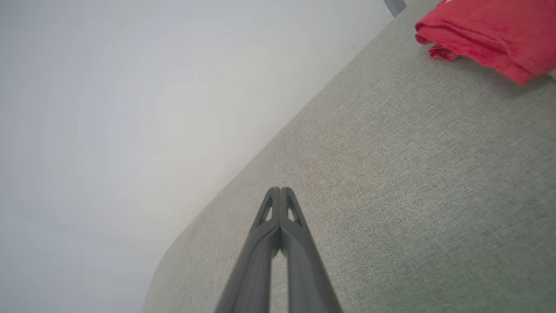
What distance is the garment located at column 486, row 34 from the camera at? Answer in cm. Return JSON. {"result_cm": 14.8}
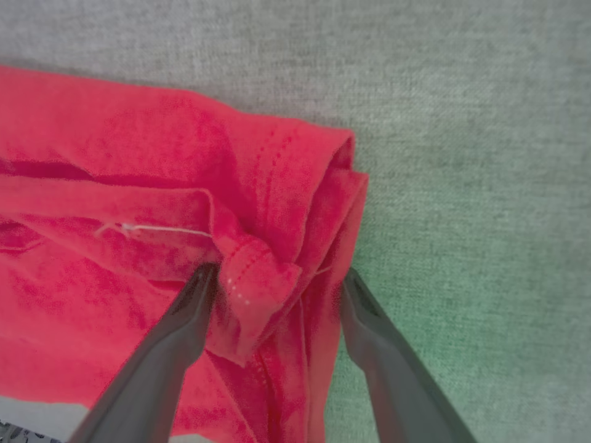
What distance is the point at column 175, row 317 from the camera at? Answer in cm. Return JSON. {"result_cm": 7.5}
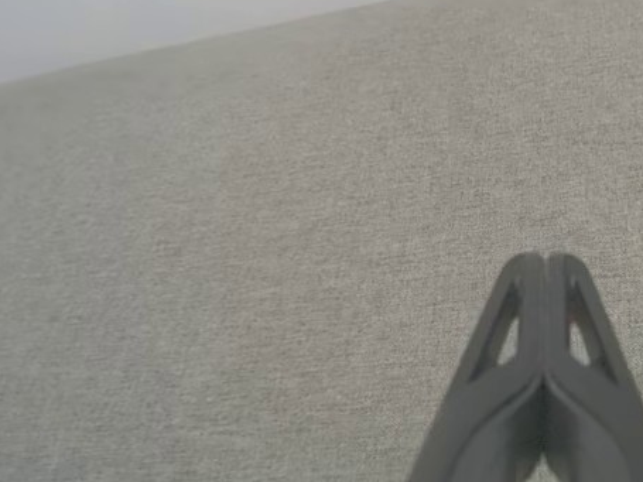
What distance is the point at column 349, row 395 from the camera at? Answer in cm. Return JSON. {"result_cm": 21.6}
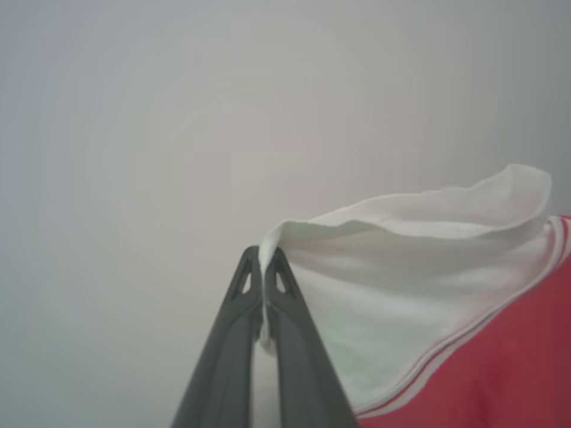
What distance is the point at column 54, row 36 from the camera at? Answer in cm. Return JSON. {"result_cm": 29.5}
